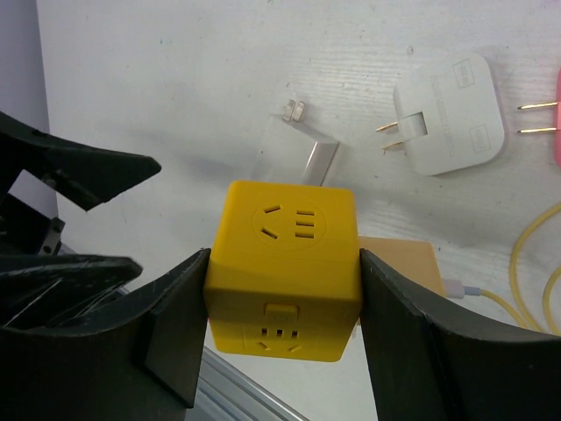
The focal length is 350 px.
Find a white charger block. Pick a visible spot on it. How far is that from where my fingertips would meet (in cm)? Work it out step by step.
Where the fingertips would meet: at (284, 257), depth ≈ 14.9 cm
White charger block: at (296, 153), depth ≈ 25.6 cm
Ahead = object depth − fingertip depth = 25.6 − 14.9 = 10.7 cm
Right of the fingertips ≈ 0.8 cm
Down from the fingertips ≈ -6.4 cm
Straight-line distance = √(ahead² + right² + down²) = √(10.7² + 0.8² + (-6.4)²) = 12.5 cm
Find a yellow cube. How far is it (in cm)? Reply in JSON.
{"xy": [283, 293], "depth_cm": 12.1}
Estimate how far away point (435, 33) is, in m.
0.210
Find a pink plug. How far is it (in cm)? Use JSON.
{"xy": [530, 131], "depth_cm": 18.6}
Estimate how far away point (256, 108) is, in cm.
30.9
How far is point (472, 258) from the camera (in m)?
0.220
